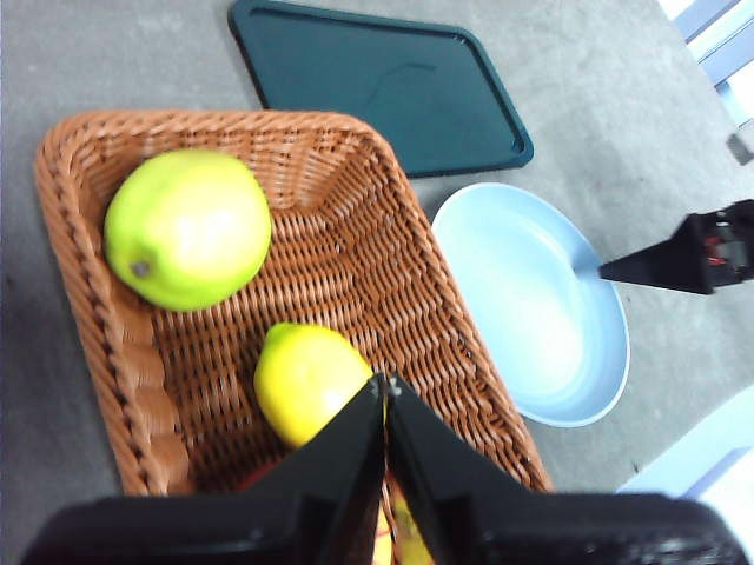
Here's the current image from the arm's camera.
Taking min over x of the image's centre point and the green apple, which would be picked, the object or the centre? the object
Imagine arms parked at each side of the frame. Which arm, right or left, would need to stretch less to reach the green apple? left
